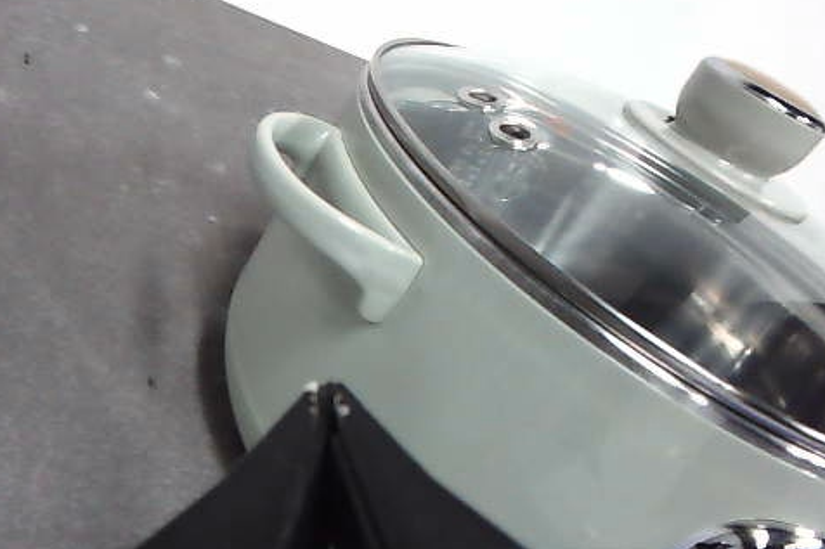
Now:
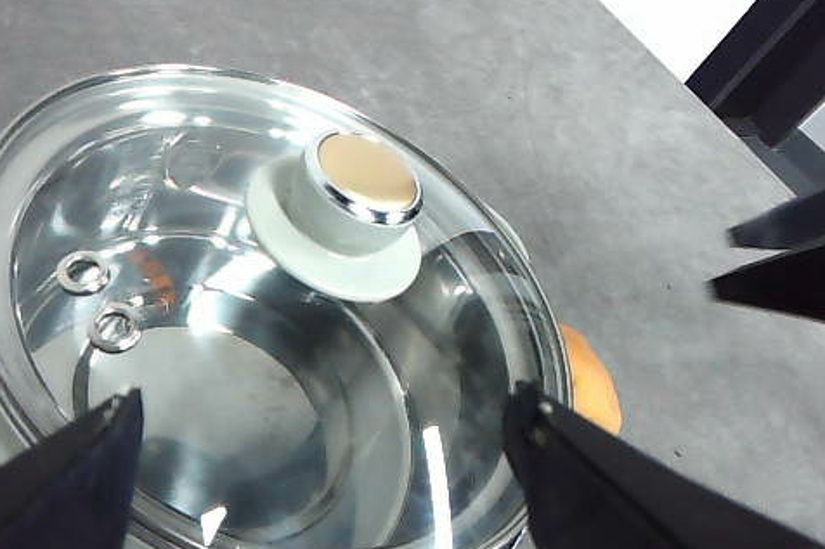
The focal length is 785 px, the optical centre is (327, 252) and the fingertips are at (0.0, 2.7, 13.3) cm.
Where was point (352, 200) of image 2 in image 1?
[768, 92]
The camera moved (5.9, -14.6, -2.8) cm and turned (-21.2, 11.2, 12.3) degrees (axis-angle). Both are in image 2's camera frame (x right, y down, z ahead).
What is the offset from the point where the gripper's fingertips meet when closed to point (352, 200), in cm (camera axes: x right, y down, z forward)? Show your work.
In image 1: (768, 92)
Lens distortion: small
With the camera's turn undone = (768, 92) rotated by (21.2, -11.2, -12.3) degrees = (562, -308)
Parallax in y = -308 - 200 = -508 px
Pixels from centre = -308 - 252 = -560 px
Depth = (focal length * move down - pixels from centre * move ahead) / parallax = (785 * (-14.6) - (-560) * (-2.8)) / (-508) = (-11461 - 1568) / (-508) = -13029 / (-508) = 25.6 cm
Right of the camera = (x - centre x) * depth / focal length = (352 - 327) * 25.6 / 785 = 0.8 cm
Down from the camera = (y - centre y) * depth / focal length = (200 - 252) * 25.6 / 785 = -1.7 cm
Offset = (right, down, depth) - fingertips = (0.8, -1.7, 25.6) - (0.0, 2.7, 13.3) = (0.8, -4.4, 12.3) cm
Between the fingers? no
